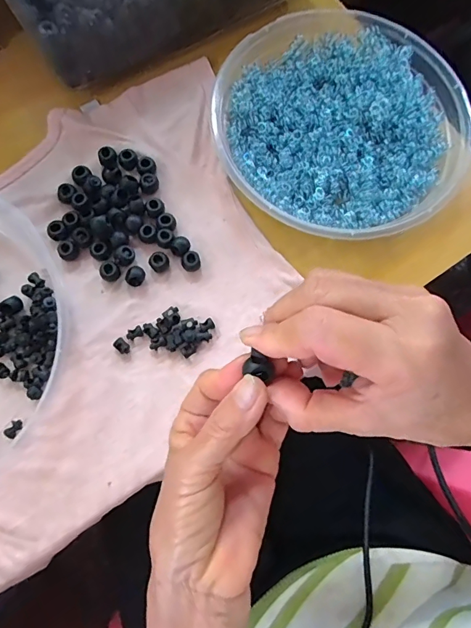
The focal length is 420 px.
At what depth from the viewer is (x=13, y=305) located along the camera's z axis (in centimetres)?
30.3

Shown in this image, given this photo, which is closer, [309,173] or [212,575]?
[212,575]

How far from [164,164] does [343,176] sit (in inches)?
5.81

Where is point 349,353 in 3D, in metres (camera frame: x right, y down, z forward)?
(0.047, 0.016, 0.173)

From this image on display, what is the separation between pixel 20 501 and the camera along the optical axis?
28.4 cm

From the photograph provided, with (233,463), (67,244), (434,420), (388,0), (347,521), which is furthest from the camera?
(388,0)

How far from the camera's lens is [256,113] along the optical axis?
33.9 centimetres

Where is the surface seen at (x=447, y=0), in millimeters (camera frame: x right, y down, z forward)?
(477, -707, 947)

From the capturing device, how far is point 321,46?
0.361m

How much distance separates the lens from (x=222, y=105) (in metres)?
0.334

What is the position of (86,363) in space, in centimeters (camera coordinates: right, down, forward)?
(-11.1, 3.7, 30.8)

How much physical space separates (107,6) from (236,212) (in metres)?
0.178

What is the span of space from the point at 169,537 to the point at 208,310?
161mm

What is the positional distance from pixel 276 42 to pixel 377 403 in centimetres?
31.7

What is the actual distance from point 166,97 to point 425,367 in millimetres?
317

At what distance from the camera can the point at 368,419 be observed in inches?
7.77

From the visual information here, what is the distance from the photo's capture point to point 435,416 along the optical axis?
18.7 centimetres

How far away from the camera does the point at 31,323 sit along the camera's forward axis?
297 millimetres

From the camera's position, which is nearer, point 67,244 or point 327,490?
point 67,244

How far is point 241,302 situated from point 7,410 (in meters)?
0.187

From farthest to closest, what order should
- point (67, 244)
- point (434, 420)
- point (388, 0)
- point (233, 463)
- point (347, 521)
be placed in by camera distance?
point (388, 0) > point (347, 521) > point (67, 244) > point (233, 463) > point (434, 420)

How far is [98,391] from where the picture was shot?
304 millimetres
